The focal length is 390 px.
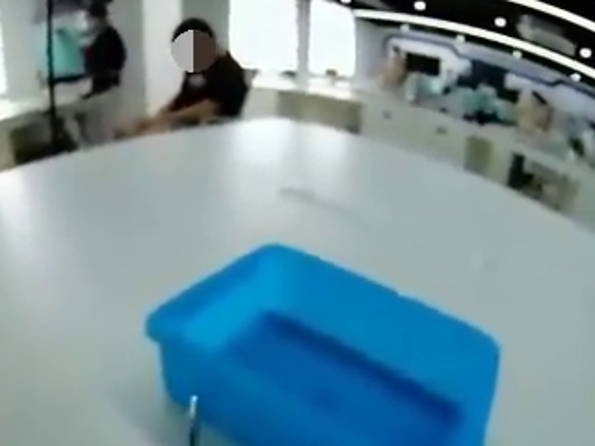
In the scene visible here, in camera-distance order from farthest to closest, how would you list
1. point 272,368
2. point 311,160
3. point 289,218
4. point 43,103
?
point 43,103 > point 311,160 > point 289,218 > point 272,368

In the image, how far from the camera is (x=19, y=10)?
2.635 metres

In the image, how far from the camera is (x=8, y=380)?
0.599 feet

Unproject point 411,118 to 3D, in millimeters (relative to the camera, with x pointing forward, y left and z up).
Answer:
(2460, -768, 701)

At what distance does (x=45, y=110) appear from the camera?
1.652 metres

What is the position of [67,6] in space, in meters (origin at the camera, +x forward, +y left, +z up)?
(1.410, 0.938, 1.081)

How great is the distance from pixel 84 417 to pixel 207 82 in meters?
2.097

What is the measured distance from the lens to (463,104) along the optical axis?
15.142ft

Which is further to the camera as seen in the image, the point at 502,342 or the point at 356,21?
the point at 356,21

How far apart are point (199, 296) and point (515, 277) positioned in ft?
1.296

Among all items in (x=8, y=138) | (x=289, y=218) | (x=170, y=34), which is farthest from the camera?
(x=170, y=34)

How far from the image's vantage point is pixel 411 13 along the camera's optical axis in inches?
199.76

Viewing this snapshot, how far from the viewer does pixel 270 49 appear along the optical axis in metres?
4.635

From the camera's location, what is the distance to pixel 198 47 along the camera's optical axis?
1953mm

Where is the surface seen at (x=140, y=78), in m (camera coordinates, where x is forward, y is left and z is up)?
(3.454, 1.408, 1.468)

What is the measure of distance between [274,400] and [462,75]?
18.621ft

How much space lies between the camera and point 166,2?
3019mm

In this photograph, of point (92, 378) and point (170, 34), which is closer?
point (92, 378)

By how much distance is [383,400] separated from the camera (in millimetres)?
224

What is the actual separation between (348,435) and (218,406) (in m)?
0.073

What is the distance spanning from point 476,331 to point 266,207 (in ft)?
1.068

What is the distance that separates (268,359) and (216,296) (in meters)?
0.056

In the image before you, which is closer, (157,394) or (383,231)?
(157,394)
